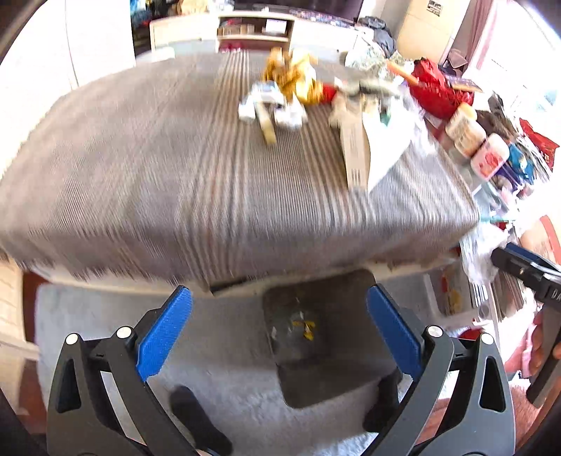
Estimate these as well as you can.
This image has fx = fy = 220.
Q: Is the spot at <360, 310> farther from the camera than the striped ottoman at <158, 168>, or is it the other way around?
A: The spot at <360, 310>.
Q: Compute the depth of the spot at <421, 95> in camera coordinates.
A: 0.393 m.
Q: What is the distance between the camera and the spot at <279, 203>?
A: 0.189 m.
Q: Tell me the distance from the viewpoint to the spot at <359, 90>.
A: 0.259 m.
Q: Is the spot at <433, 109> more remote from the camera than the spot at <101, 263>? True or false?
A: True.
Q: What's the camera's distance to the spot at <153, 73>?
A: 0.330 m.
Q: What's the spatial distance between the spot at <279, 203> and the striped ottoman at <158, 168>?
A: 0.130 m.
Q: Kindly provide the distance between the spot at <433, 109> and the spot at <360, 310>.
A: 0.523 m.
